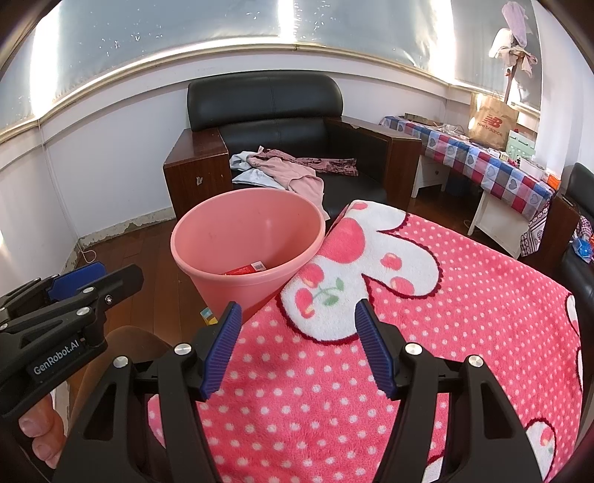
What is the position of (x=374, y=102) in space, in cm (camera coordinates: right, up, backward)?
(56.2, 104.0, -137.5)

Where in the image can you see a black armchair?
[267,108]

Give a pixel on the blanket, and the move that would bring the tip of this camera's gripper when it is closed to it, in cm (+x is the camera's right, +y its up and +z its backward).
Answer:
(427, 327), offset (14.5, -5.7, -8.8)

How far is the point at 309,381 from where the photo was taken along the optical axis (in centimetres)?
17.9

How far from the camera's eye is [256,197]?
0.407m

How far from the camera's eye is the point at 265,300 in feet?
0.907

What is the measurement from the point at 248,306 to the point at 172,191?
17.13 inches

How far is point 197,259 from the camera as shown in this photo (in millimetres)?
359

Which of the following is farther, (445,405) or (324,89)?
(324,89)

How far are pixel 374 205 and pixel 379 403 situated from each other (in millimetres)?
315

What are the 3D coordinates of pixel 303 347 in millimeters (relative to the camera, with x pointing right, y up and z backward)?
(6, -99, -206)

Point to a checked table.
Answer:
[494, 167]

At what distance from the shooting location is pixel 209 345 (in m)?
0.080

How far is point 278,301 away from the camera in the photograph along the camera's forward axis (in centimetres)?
23.9

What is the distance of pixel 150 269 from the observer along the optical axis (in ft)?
3.188

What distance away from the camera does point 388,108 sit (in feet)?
4.715

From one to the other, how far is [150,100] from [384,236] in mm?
1306

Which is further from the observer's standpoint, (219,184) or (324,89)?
(324,89)

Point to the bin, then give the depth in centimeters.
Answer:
(245, 242), 44.9 centimeters

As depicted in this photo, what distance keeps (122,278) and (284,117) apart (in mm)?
1103
